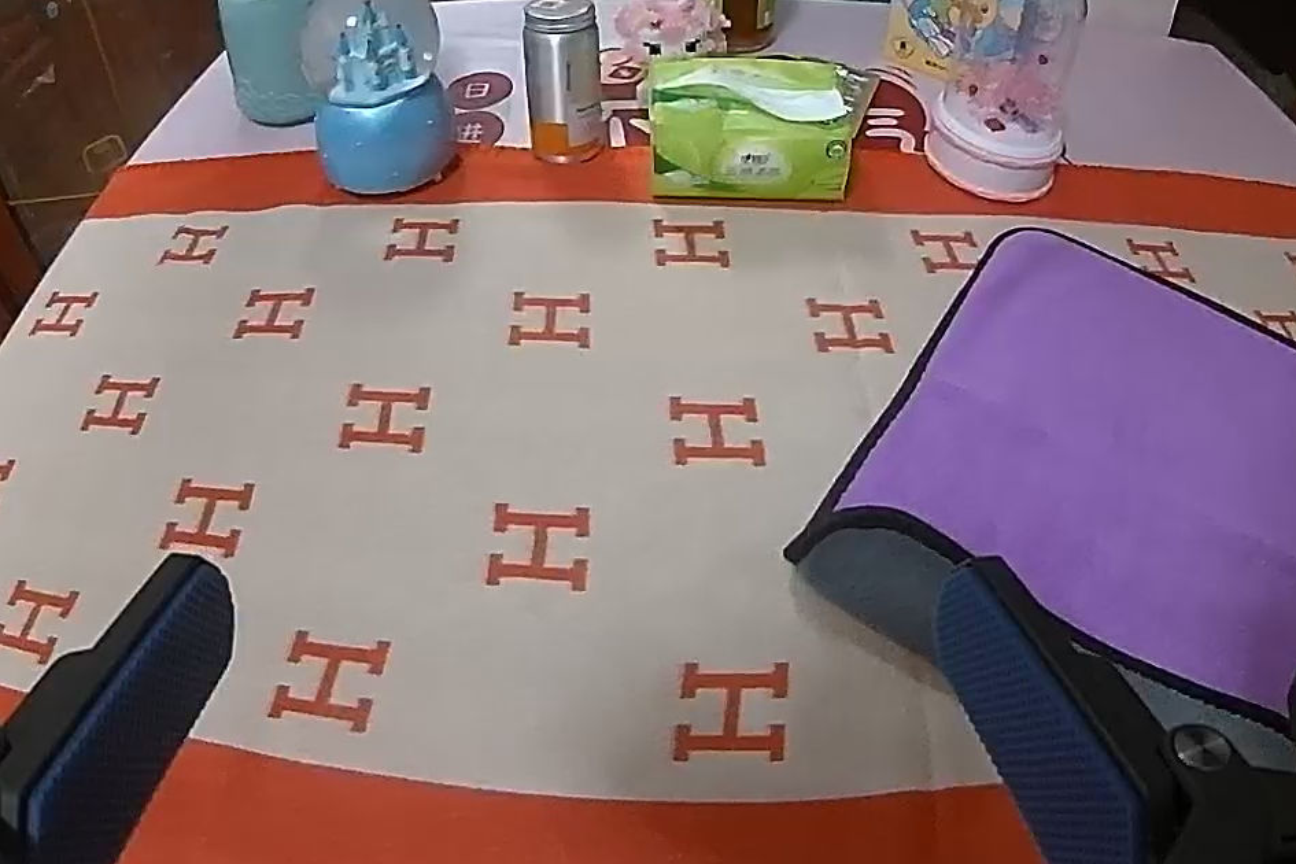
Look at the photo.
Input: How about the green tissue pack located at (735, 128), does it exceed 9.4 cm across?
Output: yes
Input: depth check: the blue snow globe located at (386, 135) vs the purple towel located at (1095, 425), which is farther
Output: blue snow globe
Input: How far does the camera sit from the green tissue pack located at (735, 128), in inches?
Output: 20.6
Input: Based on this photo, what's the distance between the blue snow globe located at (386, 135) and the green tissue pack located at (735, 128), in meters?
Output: 0.232
